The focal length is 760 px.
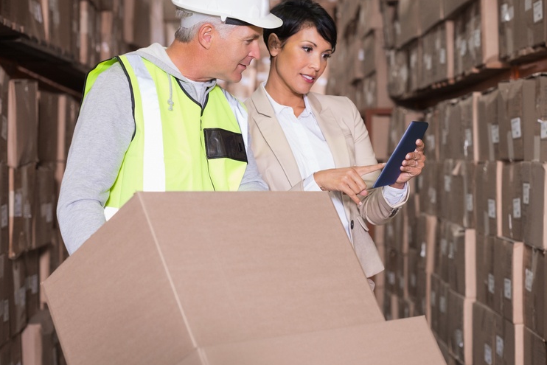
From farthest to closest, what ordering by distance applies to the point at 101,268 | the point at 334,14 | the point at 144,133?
the point at 334,14
the point at 144,133
the point at 101,268

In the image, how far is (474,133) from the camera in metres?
3.53

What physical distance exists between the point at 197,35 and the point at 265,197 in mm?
584

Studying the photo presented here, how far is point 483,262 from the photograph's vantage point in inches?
135

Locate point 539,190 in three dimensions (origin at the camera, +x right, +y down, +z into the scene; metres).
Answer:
(0.98, 0.03, 2.77)

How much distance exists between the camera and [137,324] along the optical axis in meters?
1.28

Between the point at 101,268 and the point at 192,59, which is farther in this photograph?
the point at 192,59

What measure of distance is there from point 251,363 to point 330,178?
1.03 metres

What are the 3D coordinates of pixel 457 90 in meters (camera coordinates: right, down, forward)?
(1.09, -0.55, 4.48)

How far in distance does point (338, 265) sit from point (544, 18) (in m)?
1.75

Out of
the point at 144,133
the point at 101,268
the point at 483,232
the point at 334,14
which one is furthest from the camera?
the point at 334,14

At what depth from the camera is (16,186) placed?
3239 millimetres

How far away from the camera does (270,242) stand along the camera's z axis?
1.38m

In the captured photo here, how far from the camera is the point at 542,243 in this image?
9.09 feet

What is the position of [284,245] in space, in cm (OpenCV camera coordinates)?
(2, 12, 139)

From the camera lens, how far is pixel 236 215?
1354 millimetres

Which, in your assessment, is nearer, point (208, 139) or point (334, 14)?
point (208, 139)

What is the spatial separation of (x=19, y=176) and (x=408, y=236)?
2.60m

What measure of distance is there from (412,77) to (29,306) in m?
2.69

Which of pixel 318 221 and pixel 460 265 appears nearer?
pixel 318 221

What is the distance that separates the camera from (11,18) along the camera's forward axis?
300 centimetres

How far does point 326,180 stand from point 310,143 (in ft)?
1.28

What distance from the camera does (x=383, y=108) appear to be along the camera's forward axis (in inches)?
217
